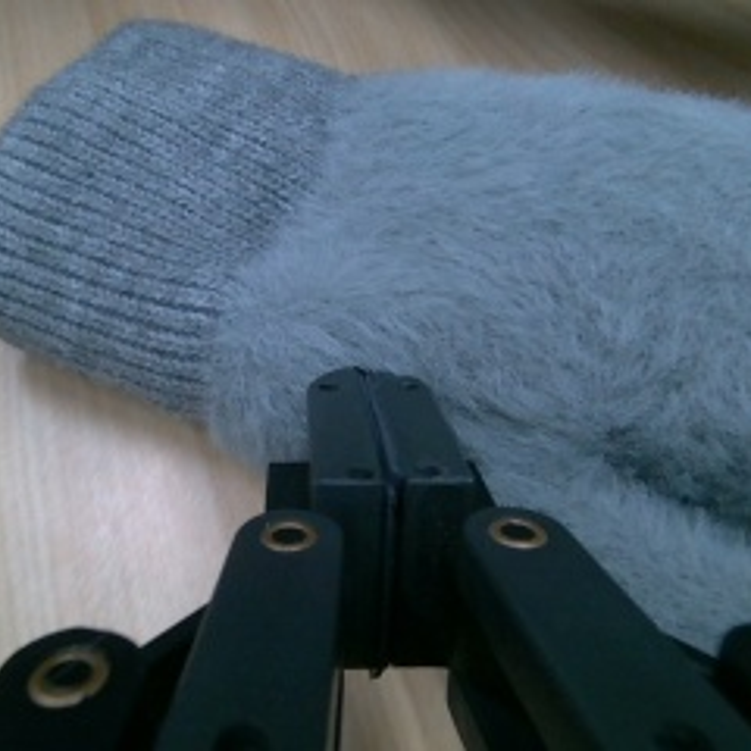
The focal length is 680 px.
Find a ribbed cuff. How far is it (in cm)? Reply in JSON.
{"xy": [148, 170], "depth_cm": 12.3}
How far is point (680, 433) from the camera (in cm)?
10.3
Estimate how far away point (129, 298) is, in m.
0.111
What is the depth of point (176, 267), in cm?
11.6
